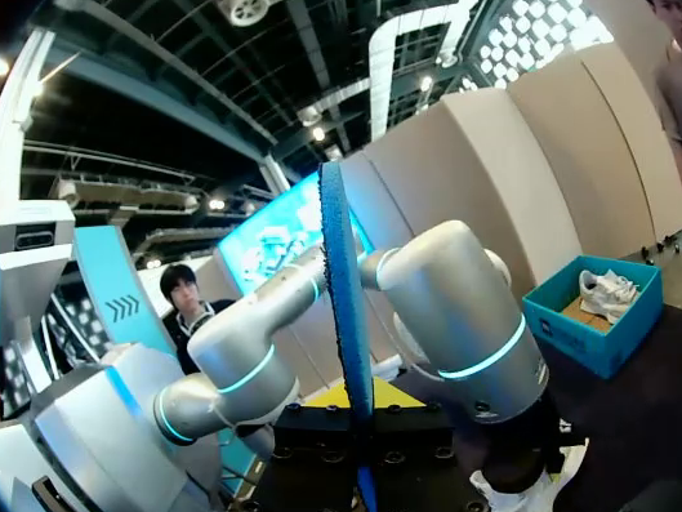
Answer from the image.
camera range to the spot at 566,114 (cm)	128.9
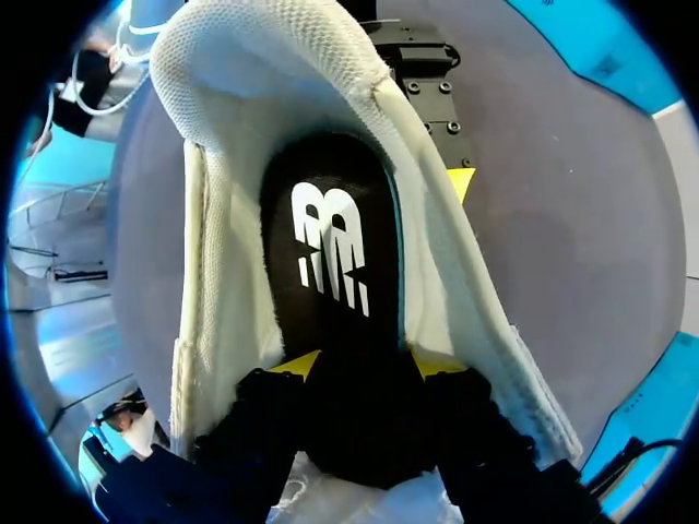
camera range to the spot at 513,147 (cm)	11.4
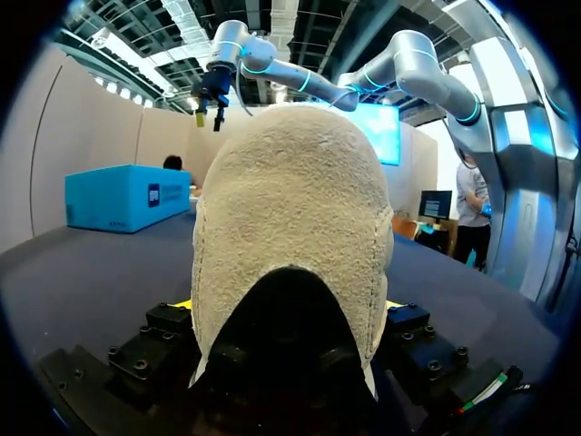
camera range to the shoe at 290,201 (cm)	5.0
